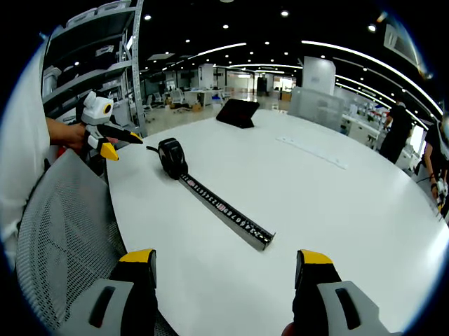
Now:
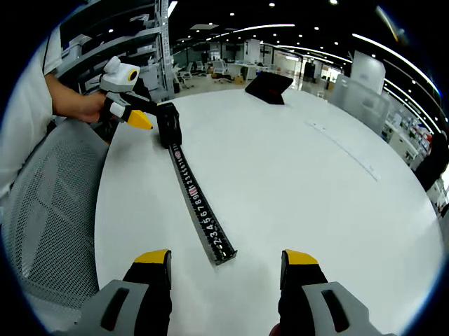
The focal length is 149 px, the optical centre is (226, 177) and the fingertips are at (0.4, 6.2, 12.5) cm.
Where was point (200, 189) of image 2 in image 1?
[226, 203]
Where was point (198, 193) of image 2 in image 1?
[226, 207]
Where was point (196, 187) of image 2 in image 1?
[221, 203]
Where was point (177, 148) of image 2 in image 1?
[187, 178]
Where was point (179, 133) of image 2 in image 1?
[185, 165]
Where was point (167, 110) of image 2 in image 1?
[171, 146]
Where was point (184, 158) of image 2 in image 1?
[200, 184]
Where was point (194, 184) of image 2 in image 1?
[219, 201]
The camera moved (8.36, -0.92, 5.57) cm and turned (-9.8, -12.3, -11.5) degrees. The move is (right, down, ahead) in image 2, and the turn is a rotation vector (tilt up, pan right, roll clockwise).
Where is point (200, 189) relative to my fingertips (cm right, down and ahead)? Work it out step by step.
Match in image 1: (226, 203)
Lens distortion: small
Corrected for the turn = (226, 203) rotated by (9.8, 12.3, 11.5) degrees = (255, 180)
Parallax in x = 255 − 200 = 55 px
Pixels from centre = 255 − 226 = 29 px
Depth = (focal length × move right − pixels from centre × move ahead) / parallax = (149 × 8.36 − 29 × 5.57) / 55 = (1245.64 − 161.53) / 55 = 1084.11 / 55 = 19.7 cm
Right of the camera = (x − centre x) × depth / focal length = (200 − 226) × 19.7 / 149 = -3.4 cm
Down from the camera = (y − centre y) × depth / focal length = (189 − 177) × 19.7 / 149 = 1.6 cm
Offset = (right, down, depth) − fingertips = (-3.4, 1.6, 19.7) − (0.4, 6.2, 12.5) = (-3.8, -4.6, 7.2) cm
Between the fingers? no
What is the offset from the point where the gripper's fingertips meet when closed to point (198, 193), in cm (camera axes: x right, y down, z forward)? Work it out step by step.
Match in image 1: (226, 207)
Lens distortion: small
Corrected for the turn = (226, 207) rotated by (9.8, 12.3, 11.5) degrees = (255, 184)
Parallax in x = 255 − 198 = 57 px
Pixels from centre = 255 − 226 = 29 px
Depth = (focal length × move right − pixels from centre × move ahead) / parallax = (149 × 8.36 − 29 × 5.57) / 57 = (1245.64 − 161.53) / 57 = 1084.11 / 57 = 19.0 cm
Right of the camera = (x − centre x) × depth / focal length = (198 − 226) × 19.0 / 149 = -3.6 cm
Down from the camera = (y − centre y) × depth / focal length = (193 − 177) × 19.0 / 149 = 2.0 cm
Offset = (right, down, depth) − fingertips = (-3.6, 2.0, 19.0) − (0.4, 6.2, 12.5) = (-4.0, -4.2, 6.5) cm
Between the fingers? no
